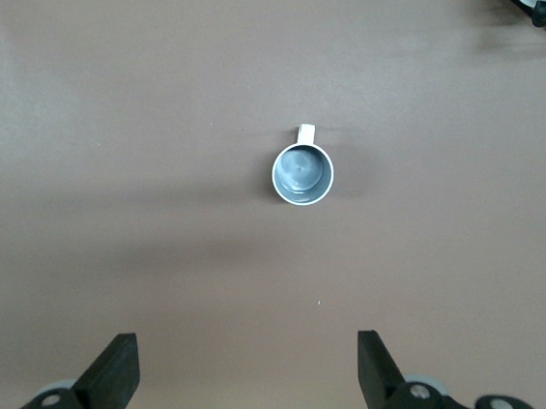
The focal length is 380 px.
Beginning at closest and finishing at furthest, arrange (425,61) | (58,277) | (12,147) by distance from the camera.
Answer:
(425,61) < (12,147) < (58,277)

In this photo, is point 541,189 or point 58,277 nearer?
point 541,189

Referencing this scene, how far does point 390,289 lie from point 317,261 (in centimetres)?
13.4

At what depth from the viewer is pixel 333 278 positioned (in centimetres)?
62.9

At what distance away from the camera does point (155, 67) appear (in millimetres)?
572

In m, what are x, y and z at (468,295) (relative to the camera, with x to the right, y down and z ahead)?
(0.329, 0.153, 0.627)

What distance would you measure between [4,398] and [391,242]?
76.5 centimetres

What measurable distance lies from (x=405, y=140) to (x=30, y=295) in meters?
0.690

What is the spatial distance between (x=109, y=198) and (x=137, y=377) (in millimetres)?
515

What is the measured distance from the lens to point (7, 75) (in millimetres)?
582

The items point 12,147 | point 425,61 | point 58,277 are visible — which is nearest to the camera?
point 425,61

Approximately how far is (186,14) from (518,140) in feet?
1.788

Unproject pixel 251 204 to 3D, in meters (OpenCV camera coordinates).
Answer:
(-0.035, 0.000, 0.610)

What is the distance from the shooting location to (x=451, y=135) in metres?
0.577

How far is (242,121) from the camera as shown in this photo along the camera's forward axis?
584 millimetres

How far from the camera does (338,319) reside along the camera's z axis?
0.644 metres

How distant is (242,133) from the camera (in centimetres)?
58.8

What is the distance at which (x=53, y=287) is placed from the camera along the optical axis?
0.651 metres

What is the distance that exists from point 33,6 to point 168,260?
1.456 feet

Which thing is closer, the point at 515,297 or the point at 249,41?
the point at 249,41

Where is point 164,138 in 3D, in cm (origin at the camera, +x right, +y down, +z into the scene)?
(-17.2, -10.5, 59.3)

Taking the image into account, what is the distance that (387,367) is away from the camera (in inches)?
4.67

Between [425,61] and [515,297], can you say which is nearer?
[425,61]
